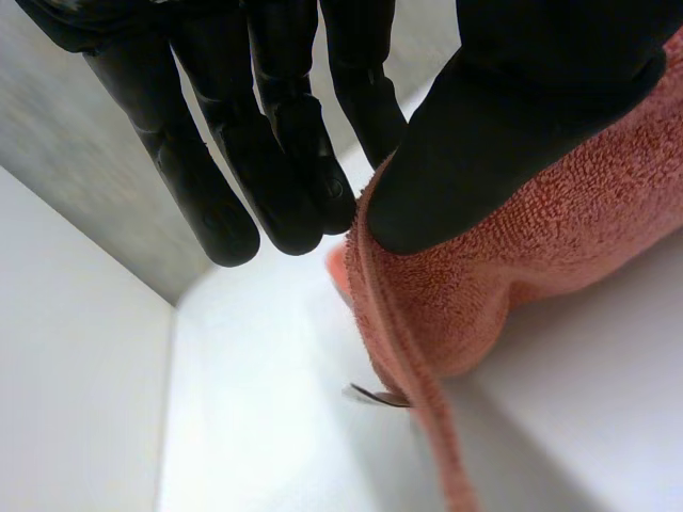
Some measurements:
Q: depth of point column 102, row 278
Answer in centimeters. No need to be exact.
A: 64
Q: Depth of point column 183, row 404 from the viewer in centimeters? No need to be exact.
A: 51
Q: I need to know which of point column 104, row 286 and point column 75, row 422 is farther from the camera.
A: point column 104, row 286
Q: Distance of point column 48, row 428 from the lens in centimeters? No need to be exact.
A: 38
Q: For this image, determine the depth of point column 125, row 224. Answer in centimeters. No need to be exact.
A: 72
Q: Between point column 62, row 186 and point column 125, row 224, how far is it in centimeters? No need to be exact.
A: 11
